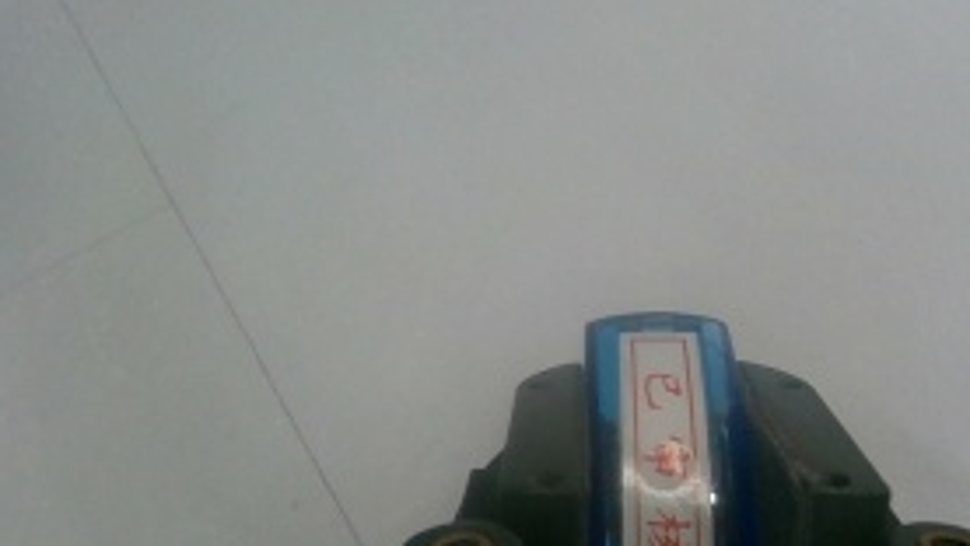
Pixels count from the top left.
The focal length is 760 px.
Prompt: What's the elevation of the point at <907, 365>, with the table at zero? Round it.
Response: approximately 0 centimetres

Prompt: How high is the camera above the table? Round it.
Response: approximately 15 centimetres

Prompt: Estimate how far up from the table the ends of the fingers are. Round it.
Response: approximately 5 centimetres

